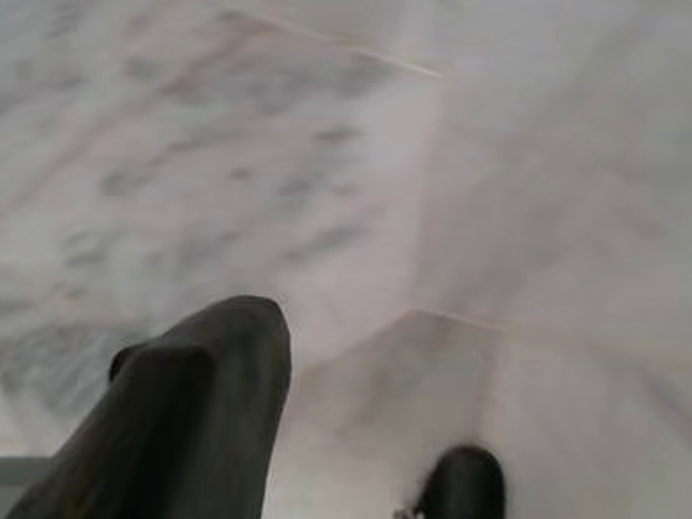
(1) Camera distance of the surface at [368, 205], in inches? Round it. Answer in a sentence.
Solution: The z-distance from the camera to the surface at [368, 205] is 26 inches.
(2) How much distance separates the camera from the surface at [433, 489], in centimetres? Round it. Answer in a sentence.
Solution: The range from the camera to the surface at [433, 489] is 61 centimetres.
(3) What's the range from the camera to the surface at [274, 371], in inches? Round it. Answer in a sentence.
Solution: The estimated depth of the surface at [274, 371] from the camera is 4 inches.
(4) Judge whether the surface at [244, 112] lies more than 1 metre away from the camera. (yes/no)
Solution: no
